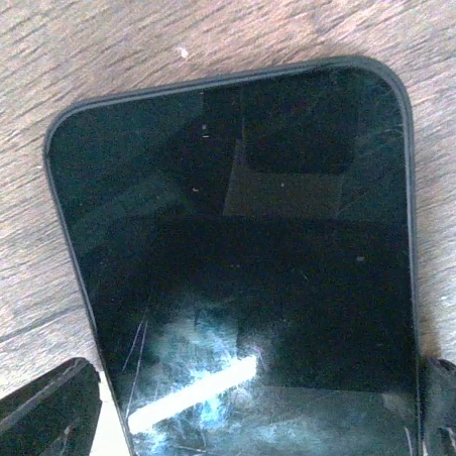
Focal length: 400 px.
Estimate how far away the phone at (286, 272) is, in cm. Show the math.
Actual size ≈ 7.4 cm
Endpoints: (79, 279), (414, 269)
Apparent size = √((414 − 79)² + (279 − 269)²) = 335 px
Distance from the camera = focal length × actual size ÷ apparent size = 400 × 7.4 ÷ 335 = 8.8 cm
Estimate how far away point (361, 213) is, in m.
0.080
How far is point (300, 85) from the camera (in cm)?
7.4
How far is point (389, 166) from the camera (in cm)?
7.7
